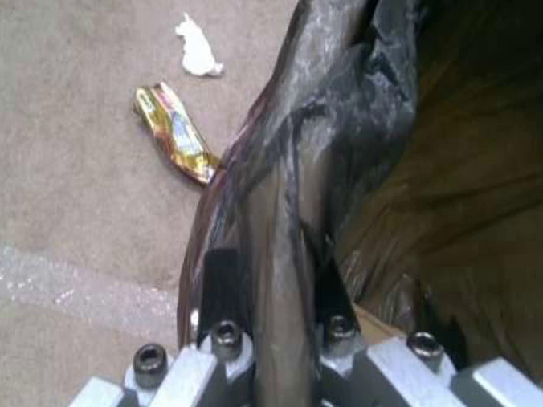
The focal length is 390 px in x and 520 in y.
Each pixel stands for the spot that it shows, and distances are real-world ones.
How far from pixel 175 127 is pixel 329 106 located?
416 mm

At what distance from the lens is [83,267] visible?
391 mm

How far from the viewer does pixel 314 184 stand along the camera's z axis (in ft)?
0.36

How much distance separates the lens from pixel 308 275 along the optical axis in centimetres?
10.4

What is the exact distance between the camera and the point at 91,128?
49.6cm

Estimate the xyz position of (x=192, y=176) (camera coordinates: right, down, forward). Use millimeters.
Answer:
(-101, -26, 487)

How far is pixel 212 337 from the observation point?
0.10 meters

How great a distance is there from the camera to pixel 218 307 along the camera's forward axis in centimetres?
11.1

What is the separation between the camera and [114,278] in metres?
0.40

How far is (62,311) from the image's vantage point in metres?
0.36

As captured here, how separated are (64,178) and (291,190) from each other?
419 mm

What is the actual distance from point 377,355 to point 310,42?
0.236 feet

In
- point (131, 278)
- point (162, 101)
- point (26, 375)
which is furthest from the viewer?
point (162, 101)

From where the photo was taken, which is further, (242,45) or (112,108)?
(242,45)

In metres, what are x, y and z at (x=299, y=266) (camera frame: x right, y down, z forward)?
(0.007, 0.012, 0.104)

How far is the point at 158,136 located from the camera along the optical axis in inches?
19.43

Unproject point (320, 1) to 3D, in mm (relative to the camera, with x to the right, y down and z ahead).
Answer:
(15, -48, 127)

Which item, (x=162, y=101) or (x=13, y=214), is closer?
(x=13, y=214)

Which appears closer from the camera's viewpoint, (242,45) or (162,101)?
(162,101)

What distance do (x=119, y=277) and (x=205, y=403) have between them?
0.35m

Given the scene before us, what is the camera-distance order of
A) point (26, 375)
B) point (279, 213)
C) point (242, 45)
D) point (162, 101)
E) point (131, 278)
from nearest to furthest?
1. point (279, 213)
2. point (26, 375)
3. point (131, 278)
4. point (162, 101)
5. point (242, 45)

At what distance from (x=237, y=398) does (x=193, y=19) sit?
67.0 cm

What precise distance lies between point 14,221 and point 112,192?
0.11 meters
